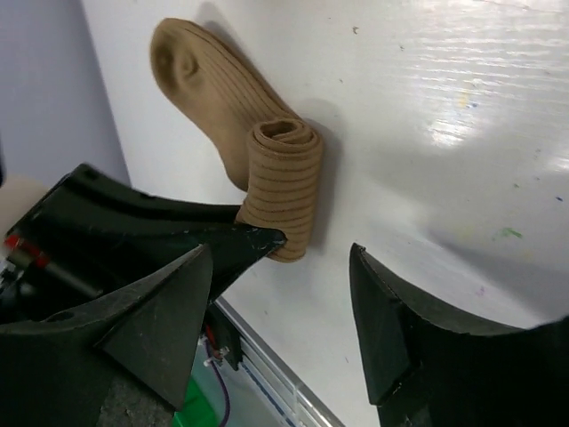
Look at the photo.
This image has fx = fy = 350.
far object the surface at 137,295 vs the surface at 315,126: The surface at 315,126.
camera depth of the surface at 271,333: 33.6 cm.
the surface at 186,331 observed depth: 11.5 cm.
